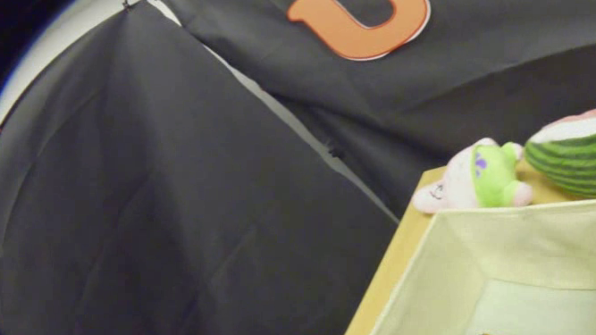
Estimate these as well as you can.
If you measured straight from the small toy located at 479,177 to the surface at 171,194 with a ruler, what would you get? roughly 70.5 cm
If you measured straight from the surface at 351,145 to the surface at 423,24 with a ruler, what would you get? roughly 47.4 cm
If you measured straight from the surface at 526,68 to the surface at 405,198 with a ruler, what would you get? roughly 60.1 cm
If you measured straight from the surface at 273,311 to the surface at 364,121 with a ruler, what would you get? roughly 64.2 cm
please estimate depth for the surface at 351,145 roughly 87.8 cm
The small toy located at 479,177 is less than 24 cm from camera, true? no
